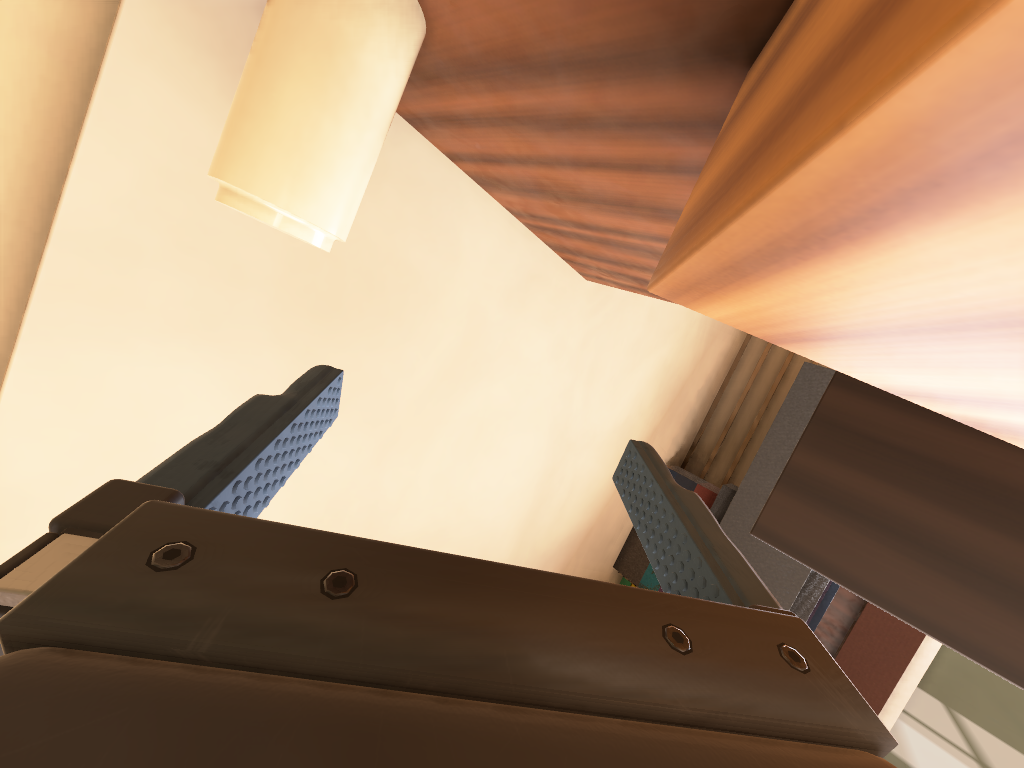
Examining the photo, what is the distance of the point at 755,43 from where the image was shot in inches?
6.01

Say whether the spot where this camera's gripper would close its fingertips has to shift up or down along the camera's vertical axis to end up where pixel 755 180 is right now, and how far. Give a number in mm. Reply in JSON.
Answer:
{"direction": "up", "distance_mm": 59}

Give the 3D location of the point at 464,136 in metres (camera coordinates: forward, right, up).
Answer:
(0.336, -0.041, 0.213)

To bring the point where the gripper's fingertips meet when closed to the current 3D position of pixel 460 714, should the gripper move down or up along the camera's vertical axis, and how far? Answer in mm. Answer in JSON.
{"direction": "down", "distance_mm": 19}

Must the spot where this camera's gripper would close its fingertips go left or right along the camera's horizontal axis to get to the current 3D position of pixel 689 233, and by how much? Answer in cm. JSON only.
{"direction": "right", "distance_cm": 6.7}

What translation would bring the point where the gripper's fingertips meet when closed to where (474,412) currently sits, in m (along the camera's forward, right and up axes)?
(0.504, -0.054, -0.031)

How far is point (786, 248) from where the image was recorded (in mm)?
89

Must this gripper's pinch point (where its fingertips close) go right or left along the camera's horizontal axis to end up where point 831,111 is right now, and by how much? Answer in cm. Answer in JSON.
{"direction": "right", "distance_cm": 5.6}

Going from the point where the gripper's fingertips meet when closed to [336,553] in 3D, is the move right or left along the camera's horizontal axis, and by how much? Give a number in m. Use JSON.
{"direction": "left", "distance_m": 0.016}

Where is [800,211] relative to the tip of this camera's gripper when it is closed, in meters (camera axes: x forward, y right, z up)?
(-0.077, 0.064, 0.050)

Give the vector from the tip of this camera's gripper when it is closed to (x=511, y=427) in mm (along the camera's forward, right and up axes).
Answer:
(597, 8, -66)

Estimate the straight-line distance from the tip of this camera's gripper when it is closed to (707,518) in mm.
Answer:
80

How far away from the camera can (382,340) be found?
1.584ft

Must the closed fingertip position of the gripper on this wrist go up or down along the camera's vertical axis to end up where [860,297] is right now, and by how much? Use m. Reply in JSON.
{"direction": "up", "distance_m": 0.038}

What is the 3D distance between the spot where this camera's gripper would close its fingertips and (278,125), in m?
0.181

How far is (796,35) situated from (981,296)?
82mm

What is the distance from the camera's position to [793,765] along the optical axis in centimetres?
4.7

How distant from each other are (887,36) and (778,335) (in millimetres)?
119

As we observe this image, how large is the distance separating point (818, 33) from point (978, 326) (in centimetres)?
7.3

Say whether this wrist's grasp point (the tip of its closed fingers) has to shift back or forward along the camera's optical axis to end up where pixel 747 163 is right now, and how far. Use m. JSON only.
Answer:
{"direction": "back", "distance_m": 0.058}
